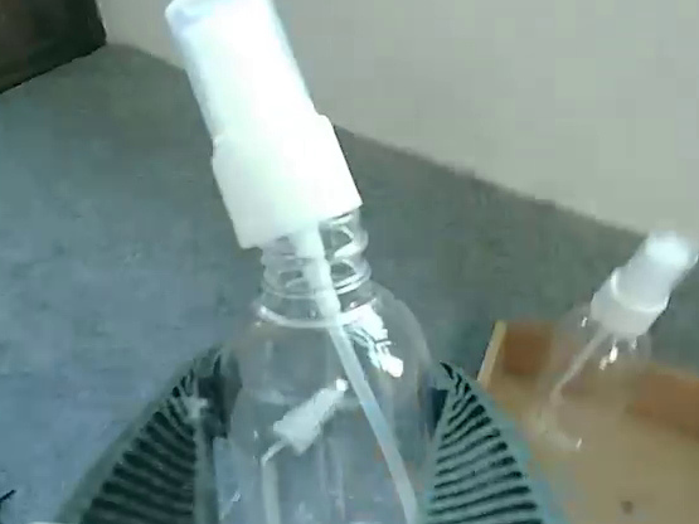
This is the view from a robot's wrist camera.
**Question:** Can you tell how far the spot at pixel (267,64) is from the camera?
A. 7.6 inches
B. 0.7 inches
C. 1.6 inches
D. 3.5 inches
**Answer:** D.

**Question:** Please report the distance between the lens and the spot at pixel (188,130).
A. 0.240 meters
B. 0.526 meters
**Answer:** B.

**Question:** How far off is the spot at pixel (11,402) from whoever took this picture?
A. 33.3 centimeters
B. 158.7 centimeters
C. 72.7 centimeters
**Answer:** A.

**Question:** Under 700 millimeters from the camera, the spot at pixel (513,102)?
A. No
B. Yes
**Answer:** B.

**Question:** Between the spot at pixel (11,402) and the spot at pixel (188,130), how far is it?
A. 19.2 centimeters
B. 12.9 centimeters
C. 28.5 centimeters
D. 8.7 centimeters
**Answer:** C.

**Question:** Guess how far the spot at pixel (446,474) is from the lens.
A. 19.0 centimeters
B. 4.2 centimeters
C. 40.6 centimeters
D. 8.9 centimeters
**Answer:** D.

